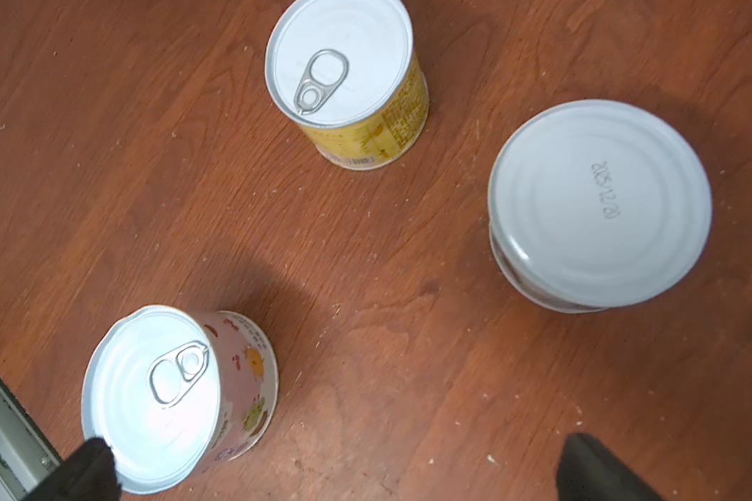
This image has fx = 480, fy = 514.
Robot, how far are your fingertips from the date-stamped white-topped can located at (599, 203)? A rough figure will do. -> Roughly 14 cm
